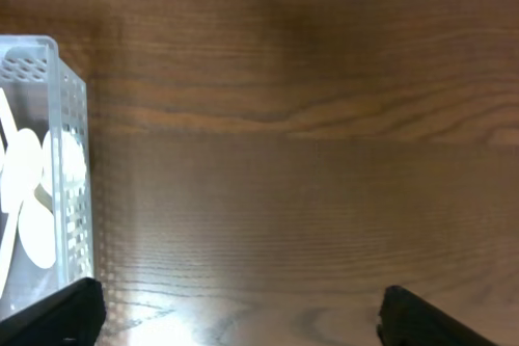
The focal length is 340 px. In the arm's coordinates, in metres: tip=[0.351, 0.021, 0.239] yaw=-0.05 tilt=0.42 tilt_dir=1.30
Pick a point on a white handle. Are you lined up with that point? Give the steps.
White handle: pixel (6, 248)
Spot straight below the gripper: (216, 215)
Gap right in the picture ≈ -0.202 m
Gap up in the picture ≈ -0.030 m
Picture right, in the arm's axes = (cos(yaw), sin(yaw)) = (cos(-0.05), sin(-0.05)) = (0.999, -0.050)
Picture up, in the arm's axes = (-sin(yaw), cos(yaw)) = (0.050, 0.999)
Move = gap right * picture right + gap up * picture up = -0.202 * (0.999, -0.050) + (-0.030) * (0.050, 0.999) = (-0.203, -0.020) m
Target = tip + move = (0.351, 0.021) + (-0.203, -0.020) = (0.148, 0.001) m
Length of the move = sqrt((-0.203)^2 + (-0.020)^2) = 0.204 m
Lined up (within 0.02 m)? 0.204 >= 0.02, so no
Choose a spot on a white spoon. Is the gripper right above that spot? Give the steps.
White spoon: pixel (22, 166)
Spot straight below the gripper: (216, 215)
Gap right in the picture ≈ -0.183 m
Gap up in the picture ≈ 0.048 m
Picture right, in the arm's axes = (cos(yaw), sin(yaw)) = (cos(-0.05), sin(-0.05)) = (0.999, -0.050)
Picture up, in the arm's axes = (-sin(yaw), cos(yaw)) = (0.050, 0.999)
Move = gap right * picture right + gap up * picture up = -0.183 * (0.999, -0.050) + 0.048 * (0.050, 0.999) = (-0.180, 0.057) m
Target = tip + move = (0.351, 0.021) + (-0.180, 0.057) = (0.171, 0.078) m
Length of the move = sqrt((-0.180)^2 + 0.057^2) = 0.189 m
Lined up (within 0.02 m)? 0.189 >= 0.02, so no
